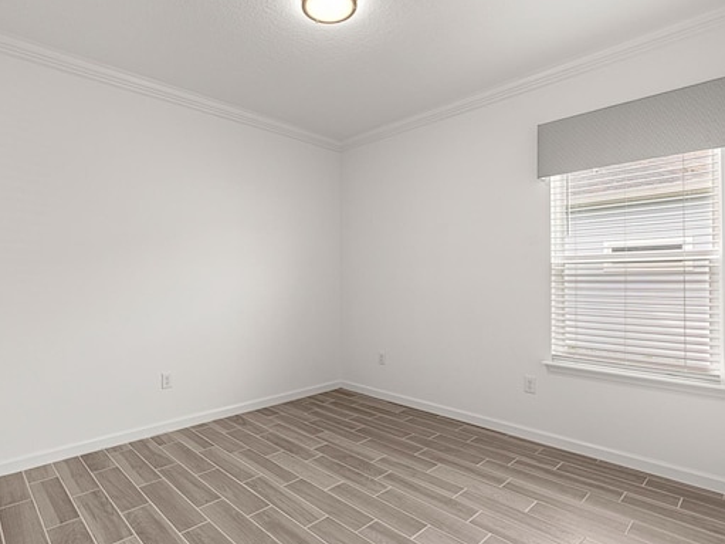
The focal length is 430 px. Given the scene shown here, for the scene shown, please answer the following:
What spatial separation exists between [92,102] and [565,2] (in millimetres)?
3135

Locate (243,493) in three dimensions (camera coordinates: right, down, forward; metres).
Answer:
(-0.69, 1.28, 2.42)

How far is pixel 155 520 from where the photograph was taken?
211 cm

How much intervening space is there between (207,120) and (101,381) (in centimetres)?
229

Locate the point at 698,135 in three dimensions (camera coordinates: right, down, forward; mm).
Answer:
(1956, -796, 2644)

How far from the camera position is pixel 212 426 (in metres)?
3.47

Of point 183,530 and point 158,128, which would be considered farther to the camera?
point 158,128

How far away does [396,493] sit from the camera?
2.48 m

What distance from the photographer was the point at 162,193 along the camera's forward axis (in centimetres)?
335

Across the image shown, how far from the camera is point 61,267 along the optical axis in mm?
2818

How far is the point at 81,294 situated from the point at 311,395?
241 cm

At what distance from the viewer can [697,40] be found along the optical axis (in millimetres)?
2698

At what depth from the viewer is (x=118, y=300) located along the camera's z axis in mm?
3091

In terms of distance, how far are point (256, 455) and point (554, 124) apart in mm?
3199

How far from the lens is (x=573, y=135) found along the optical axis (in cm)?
313

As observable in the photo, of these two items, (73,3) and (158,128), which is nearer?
(73,3)

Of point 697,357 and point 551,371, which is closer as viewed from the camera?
point 697,357

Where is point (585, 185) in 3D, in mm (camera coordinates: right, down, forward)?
(1567, -613, 3147)

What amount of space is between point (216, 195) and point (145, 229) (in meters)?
0.71

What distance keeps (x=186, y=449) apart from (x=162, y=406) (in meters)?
0.51

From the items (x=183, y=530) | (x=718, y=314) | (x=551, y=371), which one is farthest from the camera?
(x=551, y=371)

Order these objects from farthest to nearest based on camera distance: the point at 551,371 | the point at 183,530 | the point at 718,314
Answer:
1. the point at 551,371
2. the point at 718,314
3. the point at 183,530

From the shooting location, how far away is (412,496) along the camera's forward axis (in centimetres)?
245
